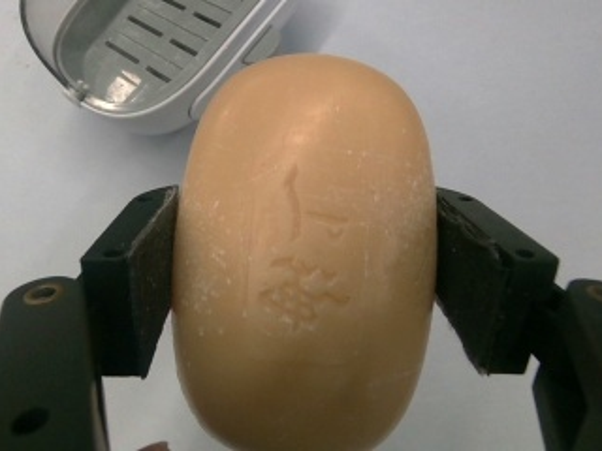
Prompt: What's the distance from my viewpoint to the spot at pixel (435, 21)?
Response: Around 0.220 m.

Prompt: Let me know the depth of the grey soap dish located at (149, 57).
Response: Around 0.172 m.

Prompt: So which is further, the spot at pixel (115, 333) or the spot at pixel (467, 62)?
Response: The spot at pixel (467, 62).

Prompt: What's the spatial distance between the spot at pixel (268, 123) and the grey soap dish located at (149, 57)?
Response: Around 0.116 m.

Prompt: How far off is the spot at pixel (467, 62) from the spot at pixel (411, 286)?
Response: Around 0.173 m.

